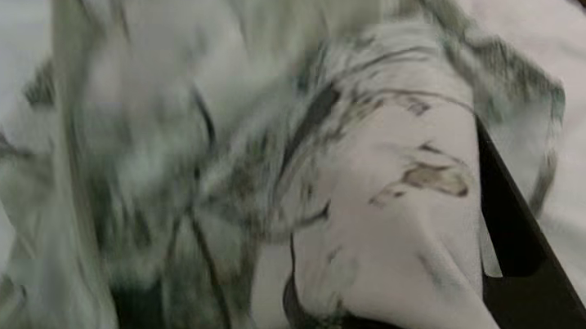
what is distance of pixel (x=465, y=46) to the camera Answer: 14.6 inches
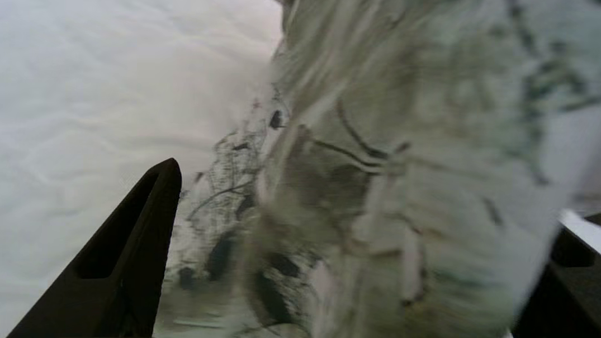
what is distance of pixel (x=10, y=149) to the camera Answer: 13.2 inches
